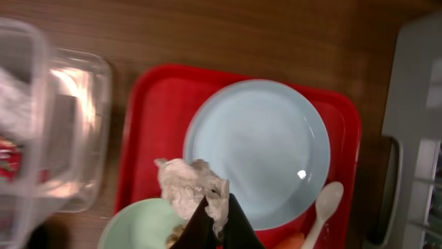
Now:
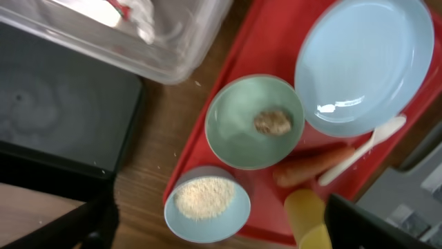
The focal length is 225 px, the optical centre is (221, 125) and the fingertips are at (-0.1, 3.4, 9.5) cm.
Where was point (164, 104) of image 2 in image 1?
[74, 245]
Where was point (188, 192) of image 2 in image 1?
out of view
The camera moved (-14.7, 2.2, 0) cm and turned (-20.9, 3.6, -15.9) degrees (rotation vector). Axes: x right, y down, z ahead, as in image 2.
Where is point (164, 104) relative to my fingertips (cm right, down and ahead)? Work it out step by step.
Same point in image 1: (74, 245)
Lens distortion: small
Corrected for the turn = (74, 245) rotated by (20.9, -3.6, 15.9) degrees = (51, 114)
Shift in x = 51 − 164 = -113 px
Pixels from centre = 51 − 221 = -170 px
Depth = (focal length × move right − pixels from centre × move ahead) / shift = (225 × (-14.7) − (-170) × 0) / (-113) = (-3307.5 − 0) / (-113) = -3307.5 / (-113) = 29.3 cm
Right of the camera = (x − centre x) × depth / focal length = (164 − 221) × 29.3 / 225 = -7.4 cm
Down from the camera = (y − centre y) × depth / focal length = (104 − 125) × 29.3 / 225 = -2.7 cm
From the fingertips = (right, down, depth) − fingertips = (-7.4, -2.7, 29.3) − (-0.1, 3.4, 9.5) = (-7.3, -6.1, 19.8) cm
If I closed now, would that point be between the fingertips? no
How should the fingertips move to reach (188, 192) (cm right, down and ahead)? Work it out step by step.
Same point in image 1: out of view, so can't triangulate
Estimated depth ≈ 33.1 cm
Right of the camera = (x − centre x) × depth / focal length = (188 − 221) × 33.1 / 225 = -4.9 cm
Down from the camera = (y − centre y) × depth / focal length = (192 − 125) × 33.1 / 225 = 9.9 cm
From the fingertips = (right, down, depth) − fingertips = (-4.9, 9.9, 33.1) − (-0.1, 3.4, 9.5) = (-4.8, 6.5, 23.6) cm
If I closed now, would that point be between the fingertips? no
